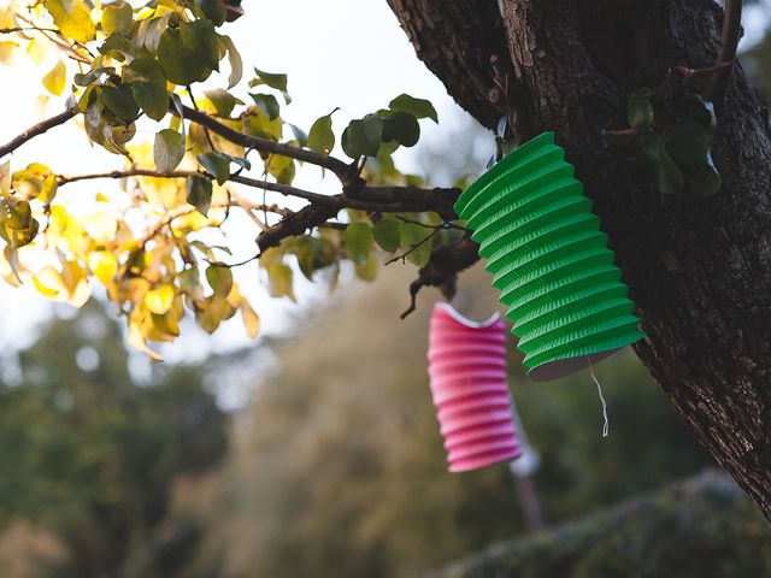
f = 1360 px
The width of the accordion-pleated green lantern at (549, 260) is 0.4 ft.
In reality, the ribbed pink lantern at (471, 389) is 0.4 ft wide.
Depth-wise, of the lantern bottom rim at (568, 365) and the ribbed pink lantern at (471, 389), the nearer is the lantern bottom rim.
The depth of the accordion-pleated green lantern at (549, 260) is 5.0 ft.
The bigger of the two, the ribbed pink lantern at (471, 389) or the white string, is the ribbed pink lantern.
